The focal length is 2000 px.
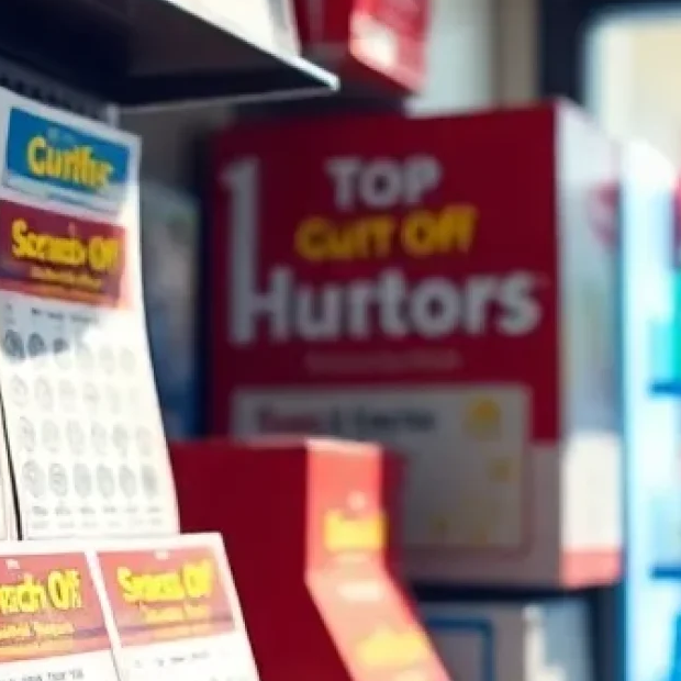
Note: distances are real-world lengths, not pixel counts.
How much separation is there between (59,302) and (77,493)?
154mm

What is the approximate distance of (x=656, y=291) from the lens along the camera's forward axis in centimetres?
319

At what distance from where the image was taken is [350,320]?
2.68 metres

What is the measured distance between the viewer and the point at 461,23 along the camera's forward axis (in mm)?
3429

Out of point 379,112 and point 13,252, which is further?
point 379,112

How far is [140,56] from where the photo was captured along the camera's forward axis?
5.79ft

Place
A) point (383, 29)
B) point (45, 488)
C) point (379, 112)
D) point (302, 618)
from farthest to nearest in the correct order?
point (379, 112)
point (383, 29)
point (302, 618)
point (45, 488)

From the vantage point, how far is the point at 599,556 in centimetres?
280

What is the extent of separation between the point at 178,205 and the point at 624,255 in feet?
2.41

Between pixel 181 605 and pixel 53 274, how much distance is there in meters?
0.28

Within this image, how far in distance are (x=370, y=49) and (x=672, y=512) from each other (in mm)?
1147

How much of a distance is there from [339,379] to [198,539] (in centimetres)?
117

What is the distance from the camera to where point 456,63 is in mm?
3390

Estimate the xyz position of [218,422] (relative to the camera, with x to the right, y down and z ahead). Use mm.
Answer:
(-168, 112, 2744)

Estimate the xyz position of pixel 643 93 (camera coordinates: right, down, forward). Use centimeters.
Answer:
(67, -55, 445)

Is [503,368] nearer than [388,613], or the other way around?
[388,613]

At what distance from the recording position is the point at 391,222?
8.80 ft

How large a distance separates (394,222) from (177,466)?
705 millimetres

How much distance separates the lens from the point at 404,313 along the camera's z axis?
2665 millimetres

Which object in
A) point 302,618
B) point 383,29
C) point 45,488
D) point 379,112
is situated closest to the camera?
point 45,488

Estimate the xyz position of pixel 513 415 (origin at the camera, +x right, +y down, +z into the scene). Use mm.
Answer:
(225, 98, 2621)

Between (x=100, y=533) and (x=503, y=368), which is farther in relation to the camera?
(x=503, y=368)

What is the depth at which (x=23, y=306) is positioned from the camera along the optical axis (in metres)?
1.50
